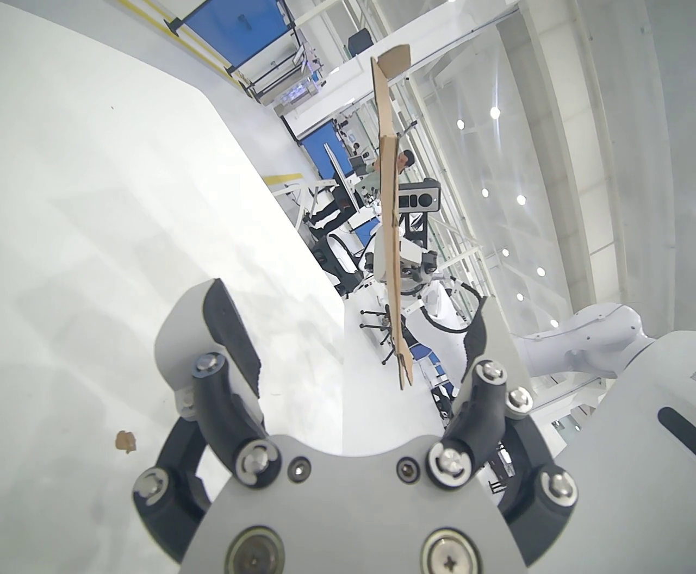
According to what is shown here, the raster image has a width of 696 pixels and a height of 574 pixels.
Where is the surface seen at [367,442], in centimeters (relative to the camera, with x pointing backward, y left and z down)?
(-215.3, -11.0, 131.4)

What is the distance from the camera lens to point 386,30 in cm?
413.1

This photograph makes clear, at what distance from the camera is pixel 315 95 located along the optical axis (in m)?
4.263

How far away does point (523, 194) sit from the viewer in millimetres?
4460

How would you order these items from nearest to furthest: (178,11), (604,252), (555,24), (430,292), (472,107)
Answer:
(430,292) → (178,11) → (555,24) → (604,252) → (472,107)

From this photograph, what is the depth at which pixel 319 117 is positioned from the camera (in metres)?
4.442

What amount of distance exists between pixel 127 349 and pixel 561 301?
21.128 feet

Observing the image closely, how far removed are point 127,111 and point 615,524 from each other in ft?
2.481

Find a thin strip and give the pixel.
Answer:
[389, 228]

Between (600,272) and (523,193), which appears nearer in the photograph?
(600,272)

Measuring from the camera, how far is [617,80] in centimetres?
234.4

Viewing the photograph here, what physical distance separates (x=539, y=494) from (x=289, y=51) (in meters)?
5.030

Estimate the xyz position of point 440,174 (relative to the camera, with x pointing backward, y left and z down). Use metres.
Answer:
(-5.578, -1.842, -2.426)

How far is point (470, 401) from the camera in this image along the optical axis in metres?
0.074

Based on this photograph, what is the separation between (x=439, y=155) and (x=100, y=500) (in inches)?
245.04

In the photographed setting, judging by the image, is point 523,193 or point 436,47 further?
point 523,193

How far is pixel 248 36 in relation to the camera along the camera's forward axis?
2893 mm

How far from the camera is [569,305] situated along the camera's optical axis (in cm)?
493.5
